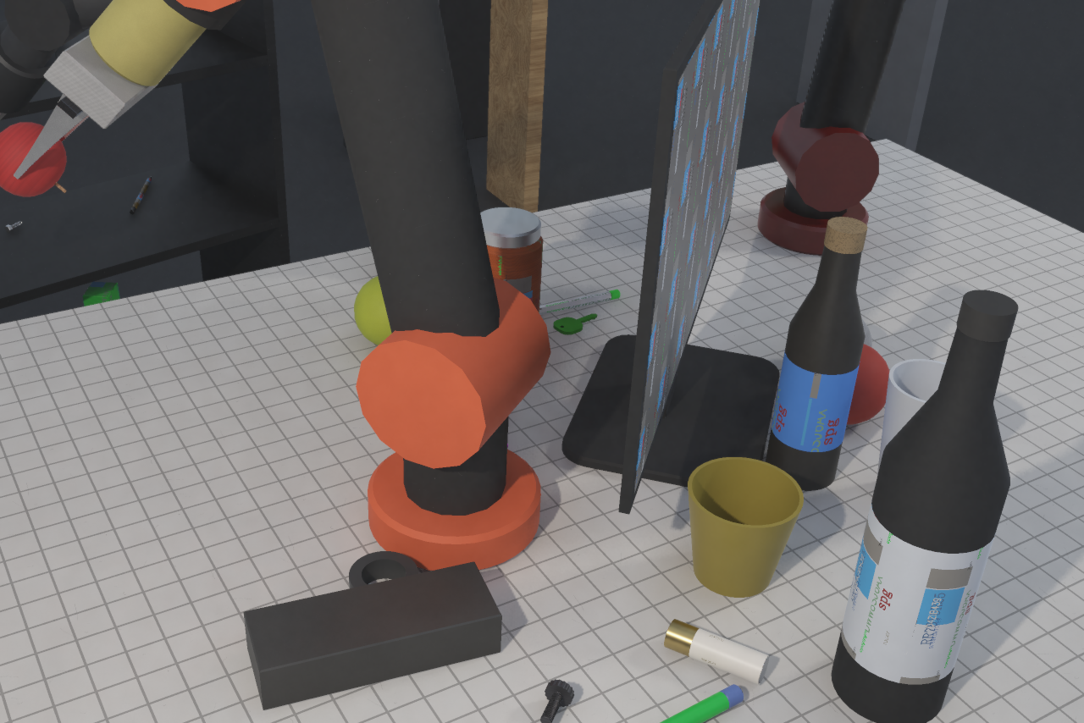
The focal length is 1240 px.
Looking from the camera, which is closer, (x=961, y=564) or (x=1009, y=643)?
(x=961, y=564)

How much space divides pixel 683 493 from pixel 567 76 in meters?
3.41

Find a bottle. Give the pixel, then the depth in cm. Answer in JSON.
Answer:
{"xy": [929, 532], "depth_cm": 73.6}

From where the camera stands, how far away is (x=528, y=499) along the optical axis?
0.95m

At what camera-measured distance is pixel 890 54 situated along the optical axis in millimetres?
3727

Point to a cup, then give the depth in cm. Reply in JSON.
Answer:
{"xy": [745, 501], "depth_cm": 95.0}

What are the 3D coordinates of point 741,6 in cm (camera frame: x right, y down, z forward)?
(16.2, -28.8, 100.3)

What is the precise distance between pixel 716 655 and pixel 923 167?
1018mm

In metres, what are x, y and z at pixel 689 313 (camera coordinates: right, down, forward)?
(0.125, -0.040, 1.042)

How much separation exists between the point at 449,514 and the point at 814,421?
0.30 metres

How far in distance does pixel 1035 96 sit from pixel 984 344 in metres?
4.01

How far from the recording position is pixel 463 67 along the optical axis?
11.760 feet

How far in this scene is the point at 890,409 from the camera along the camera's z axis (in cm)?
98.2

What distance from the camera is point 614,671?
2.790 ft

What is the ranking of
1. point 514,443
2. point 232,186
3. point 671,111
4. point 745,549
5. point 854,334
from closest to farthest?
point 671,111 → point 745,549 → point 854,334 → point 514,443 → point 232,186

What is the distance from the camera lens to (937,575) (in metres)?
0.75

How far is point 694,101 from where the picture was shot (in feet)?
2.65

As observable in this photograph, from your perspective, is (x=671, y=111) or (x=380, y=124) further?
(x=380, y=124)

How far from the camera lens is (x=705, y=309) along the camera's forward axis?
1.30m
